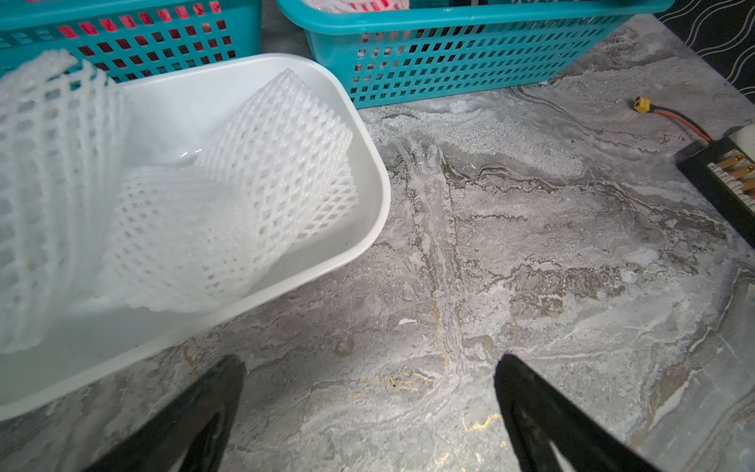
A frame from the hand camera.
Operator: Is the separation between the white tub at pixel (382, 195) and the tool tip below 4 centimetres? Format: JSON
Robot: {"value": false}
